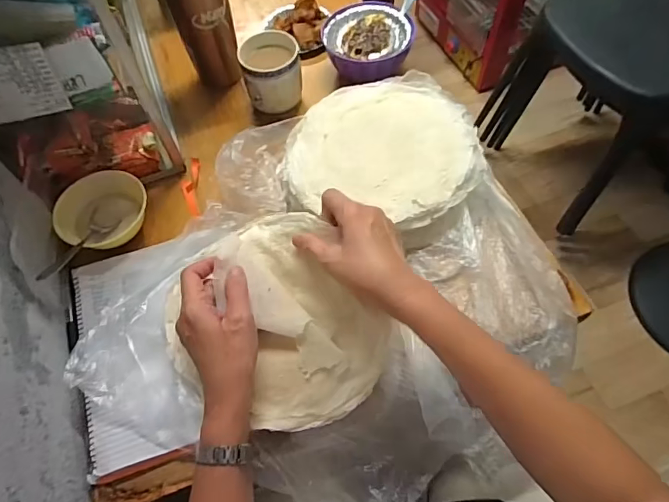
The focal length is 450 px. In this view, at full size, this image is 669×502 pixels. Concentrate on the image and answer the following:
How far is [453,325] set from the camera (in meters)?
0.383

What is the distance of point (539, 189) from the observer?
1.478 meters

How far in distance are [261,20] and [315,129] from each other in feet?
1.117

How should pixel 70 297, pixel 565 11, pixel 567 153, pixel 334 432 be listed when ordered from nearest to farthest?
pixel 334 432 < pixel 70 297 < pixel 565 11 < pixel 567 153

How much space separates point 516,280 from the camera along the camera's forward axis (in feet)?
1.746

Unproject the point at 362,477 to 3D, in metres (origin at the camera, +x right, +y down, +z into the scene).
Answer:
(0.029, 0.236, 0.475)

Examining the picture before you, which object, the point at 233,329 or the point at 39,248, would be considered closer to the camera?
the point at 233,329

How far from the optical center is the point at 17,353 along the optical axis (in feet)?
1.356

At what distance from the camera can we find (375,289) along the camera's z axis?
1.313ft

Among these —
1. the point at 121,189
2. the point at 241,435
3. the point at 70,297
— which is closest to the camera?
the point at 241,435

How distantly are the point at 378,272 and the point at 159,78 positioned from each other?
0.574 meters

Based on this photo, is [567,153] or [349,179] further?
[567,153]

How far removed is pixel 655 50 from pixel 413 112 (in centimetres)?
80.1

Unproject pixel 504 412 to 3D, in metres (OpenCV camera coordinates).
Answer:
(0.141, 0.134, 0.380)

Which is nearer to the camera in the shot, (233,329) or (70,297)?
(233,329)

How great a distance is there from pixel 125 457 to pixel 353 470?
231 mm

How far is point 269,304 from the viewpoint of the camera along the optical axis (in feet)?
1.535

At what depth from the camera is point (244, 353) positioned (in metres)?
0.415

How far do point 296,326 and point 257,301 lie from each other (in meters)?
0.050

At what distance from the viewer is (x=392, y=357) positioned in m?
0.499

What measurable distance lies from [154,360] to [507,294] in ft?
1.304

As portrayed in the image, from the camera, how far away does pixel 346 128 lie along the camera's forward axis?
60.2cm

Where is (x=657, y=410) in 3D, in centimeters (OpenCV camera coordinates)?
(77.3, 38.2, 111.0)
